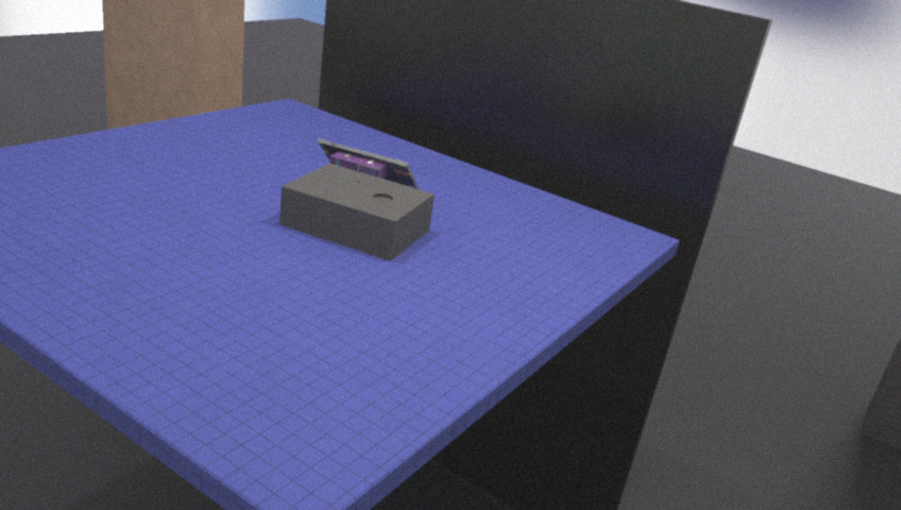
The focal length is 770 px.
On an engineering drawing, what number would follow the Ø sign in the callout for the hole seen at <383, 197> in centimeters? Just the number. 3.0
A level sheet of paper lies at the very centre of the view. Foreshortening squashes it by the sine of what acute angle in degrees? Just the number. 25
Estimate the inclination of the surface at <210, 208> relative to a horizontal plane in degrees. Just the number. 0
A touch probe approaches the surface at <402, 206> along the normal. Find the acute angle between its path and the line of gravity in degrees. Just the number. 0
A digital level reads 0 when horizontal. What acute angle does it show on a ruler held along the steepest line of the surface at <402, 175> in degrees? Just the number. 44
